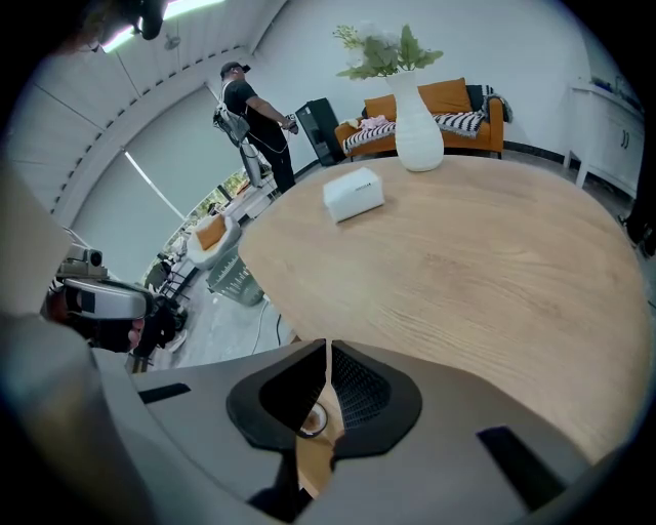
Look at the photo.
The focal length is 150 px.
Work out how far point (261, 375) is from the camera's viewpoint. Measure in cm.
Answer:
Its depth is about 6.0 centimetres.
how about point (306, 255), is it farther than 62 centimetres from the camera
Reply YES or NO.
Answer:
NO
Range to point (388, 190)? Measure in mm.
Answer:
Estimated at 283 millimetres.
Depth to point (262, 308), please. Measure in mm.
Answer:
Estimated at 945 millimetres.
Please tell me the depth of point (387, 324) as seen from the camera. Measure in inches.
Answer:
Looks like 5.5 inches.
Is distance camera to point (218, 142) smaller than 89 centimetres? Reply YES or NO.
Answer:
NO
